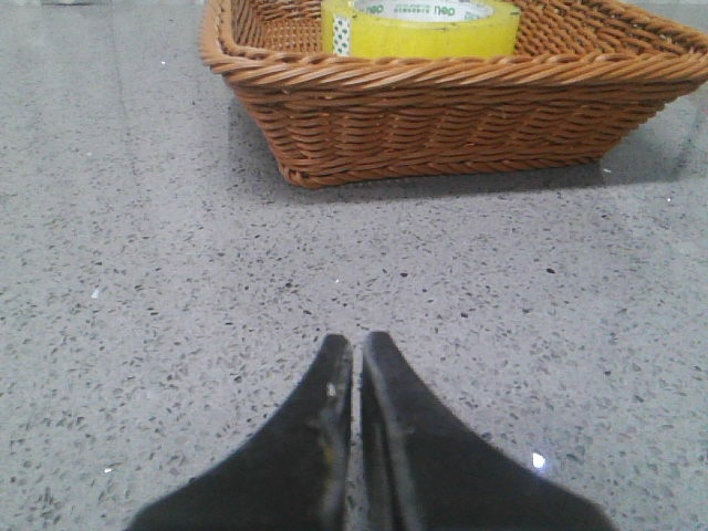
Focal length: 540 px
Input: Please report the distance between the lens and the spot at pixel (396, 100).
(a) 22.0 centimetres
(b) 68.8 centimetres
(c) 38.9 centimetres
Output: (a)
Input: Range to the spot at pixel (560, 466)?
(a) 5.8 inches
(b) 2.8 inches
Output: (a)
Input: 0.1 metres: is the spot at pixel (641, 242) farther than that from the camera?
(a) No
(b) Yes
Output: (b)
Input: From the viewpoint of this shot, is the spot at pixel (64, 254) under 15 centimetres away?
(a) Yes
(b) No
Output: (b)
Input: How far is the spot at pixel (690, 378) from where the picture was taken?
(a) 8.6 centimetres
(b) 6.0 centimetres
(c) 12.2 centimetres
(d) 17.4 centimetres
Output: (d)
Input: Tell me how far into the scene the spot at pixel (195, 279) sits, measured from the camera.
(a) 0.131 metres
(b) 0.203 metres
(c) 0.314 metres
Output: (b)
